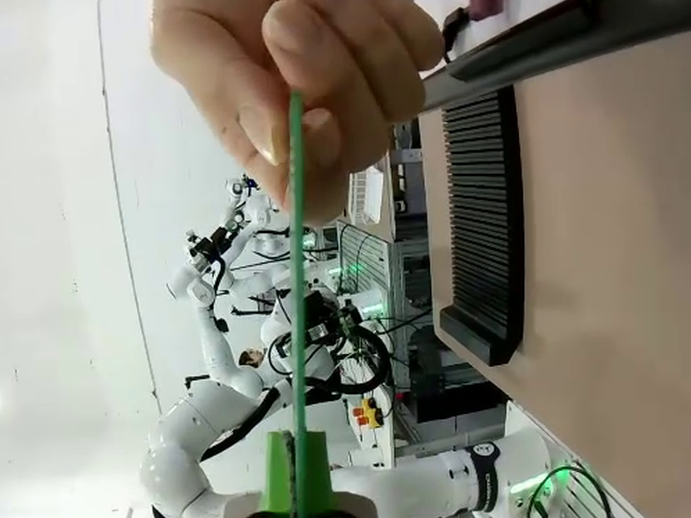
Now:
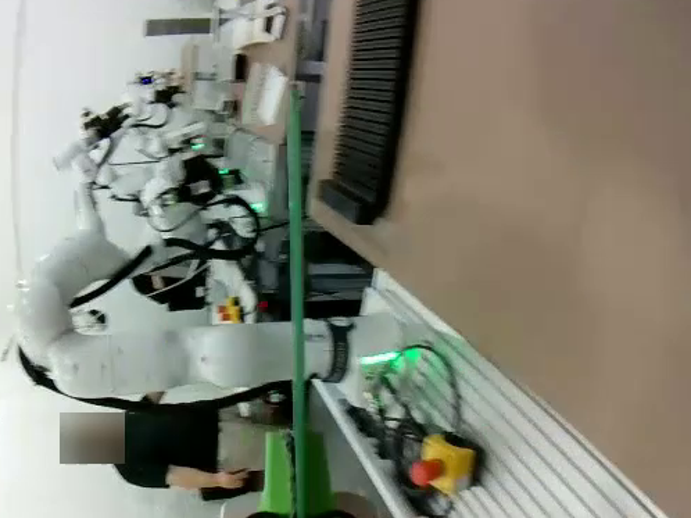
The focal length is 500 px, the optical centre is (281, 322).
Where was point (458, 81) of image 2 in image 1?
[581, 201]
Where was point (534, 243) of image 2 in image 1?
[689, 402]
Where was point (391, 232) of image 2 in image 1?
[528, 368]
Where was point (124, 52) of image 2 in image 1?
[219, 155]
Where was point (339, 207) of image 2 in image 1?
[468, 344]
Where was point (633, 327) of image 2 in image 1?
out of view
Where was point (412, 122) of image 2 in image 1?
[536, 247]
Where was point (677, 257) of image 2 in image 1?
out of view
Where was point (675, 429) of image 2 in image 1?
out of view
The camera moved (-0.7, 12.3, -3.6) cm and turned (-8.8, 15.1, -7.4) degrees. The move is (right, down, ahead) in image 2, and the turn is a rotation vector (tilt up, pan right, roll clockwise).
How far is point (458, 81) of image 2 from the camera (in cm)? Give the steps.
Match in image 1: (581, 201)
Lens distortion: too large to triangulate
Depth ≈ 51.6 cm
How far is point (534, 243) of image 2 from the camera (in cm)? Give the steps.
Match in image 1: (689, 402)
Lens distortion: too large to triangulate
Depth ≈ 42.7 cm
